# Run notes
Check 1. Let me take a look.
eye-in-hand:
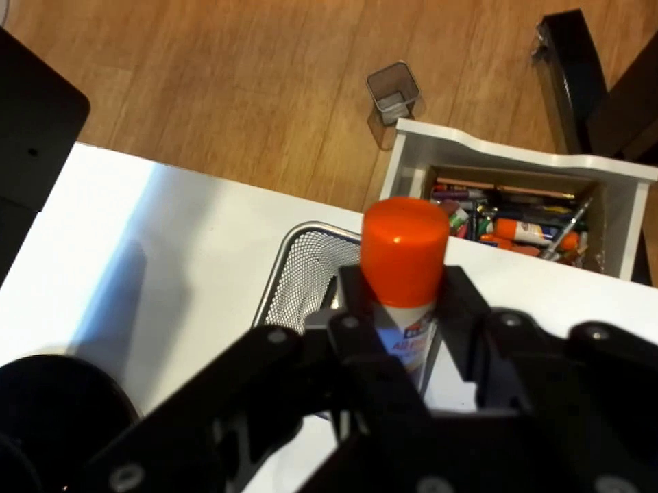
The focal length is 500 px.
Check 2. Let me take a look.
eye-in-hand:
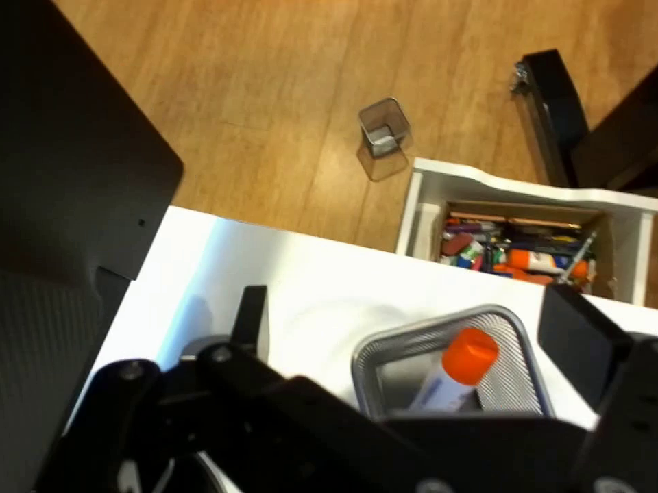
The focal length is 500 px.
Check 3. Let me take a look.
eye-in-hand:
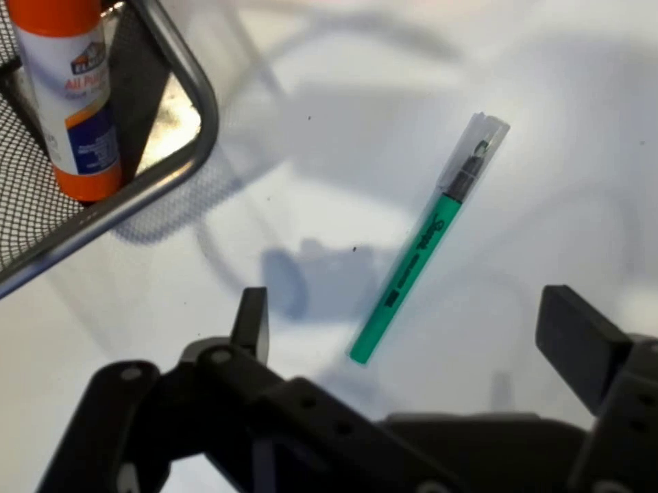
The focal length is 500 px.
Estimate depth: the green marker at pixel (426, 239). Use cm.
about 24.6 centimeters
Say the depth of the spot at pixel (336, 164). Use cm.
about 24.0 centimeters
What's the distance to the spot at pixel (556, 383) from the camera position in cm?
about 27.6 centimeters
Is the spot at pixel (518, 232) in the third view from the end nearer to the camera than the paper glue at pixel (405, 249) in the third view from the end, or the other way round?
the paper glue at pixel (405, 249) in the third view from the end
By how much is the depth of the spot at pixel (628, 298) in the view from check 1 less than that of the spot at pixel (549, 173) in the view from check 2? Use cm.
79.6 centimeters
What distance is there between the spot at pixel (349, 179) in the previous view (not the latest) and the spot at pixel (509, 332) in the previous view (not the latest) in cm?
about 95.3 centimeters
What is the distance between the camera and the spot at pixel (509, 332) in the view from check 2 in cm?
about 29.9 centimeters
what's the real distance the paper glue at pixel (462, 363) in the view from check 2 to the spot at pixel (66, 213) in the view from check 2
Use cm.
about 22.4 centimeters
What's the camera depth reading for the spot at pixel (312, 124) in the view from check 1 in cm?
about 123.7 centimeters
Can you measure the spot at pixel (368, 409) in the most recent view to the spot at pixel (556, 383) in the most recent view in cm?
about 10.2 centimeters
